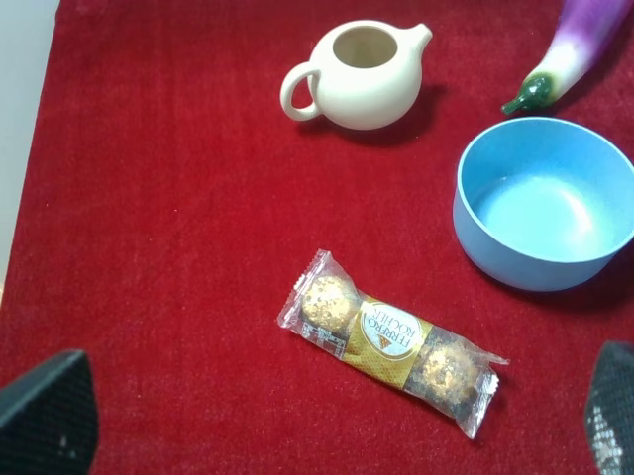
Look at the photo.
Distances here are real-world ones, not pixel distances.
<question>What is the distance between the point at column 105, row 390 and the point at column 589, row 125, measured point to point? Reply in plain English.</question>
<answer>It's about 16 inches.</answer>
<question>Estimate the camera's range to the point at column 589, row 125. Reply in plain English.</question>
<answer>Around 19 inches.</answer>
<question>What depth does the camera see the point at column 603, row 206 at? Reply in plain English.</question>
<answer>16 inches or so.</answer>
